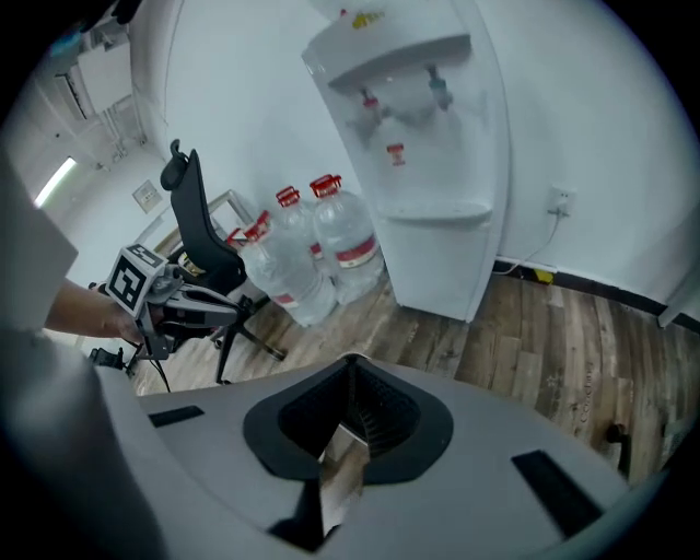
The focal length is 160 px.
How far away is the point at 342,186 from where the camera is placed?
0.714 meters

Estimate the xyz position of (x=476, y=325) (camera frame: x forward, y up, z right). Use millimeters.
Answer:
(506, -168, 464)

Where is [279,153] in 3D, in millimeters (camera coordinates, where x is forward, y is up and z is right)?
(726, 680, -378)

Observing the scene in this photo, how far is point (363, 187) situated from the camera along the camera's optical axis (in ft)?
1.157

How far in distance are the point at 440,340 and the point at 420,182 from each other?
517 millimetres

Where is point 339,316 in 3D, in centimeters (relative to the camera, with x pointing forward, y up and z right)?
(77.7, -17.8, -4.7)

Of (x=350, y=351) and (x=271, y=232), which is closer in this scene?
(x=271, y=232)

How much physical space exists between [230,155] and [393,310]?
153.8 cm

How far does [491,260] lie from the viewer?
0.302m

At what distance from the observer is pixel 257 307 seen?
2.974 feet

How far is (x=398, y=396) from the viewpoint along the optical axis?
67 millimetres

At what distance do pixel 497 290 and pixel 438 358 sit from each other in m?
0.381

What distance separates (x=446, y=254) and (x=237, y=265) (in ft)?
2.754

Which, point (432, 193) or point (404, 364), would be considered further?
point (404, 364)

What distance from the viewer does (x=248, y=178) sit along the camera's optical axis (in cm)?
102.1

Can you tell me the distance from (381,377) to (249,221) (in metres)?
1.915

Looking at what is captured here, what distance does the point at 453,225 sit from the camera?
0.948 ft

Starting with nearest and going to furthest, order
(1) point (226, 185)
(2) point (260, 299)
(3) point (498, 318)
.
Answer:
(3) point (498, 318)
(2) point (260, 299)
(1) point (226, 185)

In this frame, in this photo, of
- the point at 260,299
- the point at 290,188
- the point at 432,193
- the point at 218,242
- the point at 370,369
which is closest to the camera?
the point at 370,369

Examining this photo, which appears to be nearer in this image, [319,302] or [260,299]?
[319,302]

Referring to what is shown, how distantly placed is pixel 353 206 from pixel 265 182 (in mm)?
798

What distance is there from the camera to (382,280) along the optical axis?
0.824 metres

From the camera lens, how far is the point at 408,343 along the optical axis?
22.51 inches
